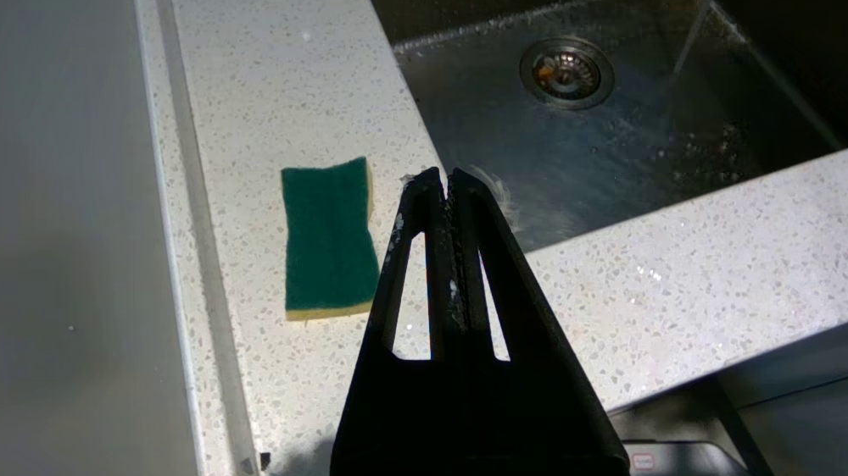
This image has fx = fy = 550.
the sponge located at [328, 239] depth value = 33.8 cm
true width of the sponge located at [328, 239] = 5.3 cm
